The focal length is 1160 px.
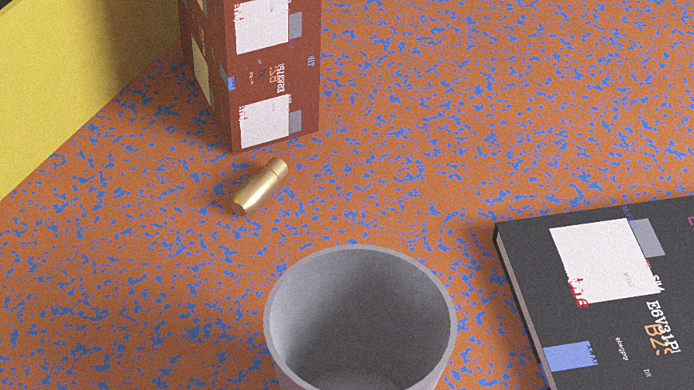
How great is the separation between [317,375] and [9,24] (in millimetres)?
256

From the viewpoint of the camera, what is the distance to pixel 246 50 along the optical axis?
668 mm

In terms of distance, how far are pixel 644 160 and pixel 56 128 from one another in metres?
0.372

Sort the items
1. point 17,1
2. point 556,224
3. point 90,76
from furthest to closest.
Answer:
point 90,76, point 556,224, point 17,1

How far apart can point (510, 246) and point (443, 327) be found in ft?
0.422

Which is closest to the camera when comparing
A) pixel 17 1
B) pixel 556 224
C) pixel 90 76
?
pixel 17 1

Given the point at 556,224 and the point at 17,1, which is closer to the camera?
the point at 17,1

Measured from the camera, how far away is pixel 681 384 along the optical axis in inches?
24.01

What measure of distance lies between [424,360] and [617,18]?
361 mm

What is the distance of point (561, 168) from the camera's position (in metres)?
0.732

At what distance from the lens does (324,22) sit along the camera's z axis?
816 mm

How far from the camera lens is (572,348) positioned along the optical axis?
0.622m

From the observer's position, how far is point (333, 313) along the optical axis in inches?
23.41

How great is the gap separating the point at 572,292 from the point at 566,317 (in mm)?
18

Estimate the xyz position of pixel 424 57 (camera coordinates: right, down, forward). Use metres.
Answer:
(0.054, -0.095, 0.796)

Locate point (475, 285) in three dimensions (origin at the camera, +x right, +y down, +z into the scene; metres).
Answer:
(0.074, 0.052, 0.669)

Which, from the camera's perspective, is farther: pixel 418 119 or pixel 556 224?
pixel 418 119

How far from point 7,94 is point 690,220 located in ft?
1.327

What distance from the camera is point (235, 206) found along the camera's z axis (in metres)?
0.688

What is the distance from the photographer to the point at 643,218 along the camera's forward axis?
26.96 inches

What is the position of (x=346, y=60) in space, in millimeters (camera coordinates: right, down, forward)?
(0, -92, 791)

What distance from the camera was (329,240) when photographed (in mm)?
687

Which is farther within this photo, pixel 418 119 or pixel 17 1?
pixel 418 119
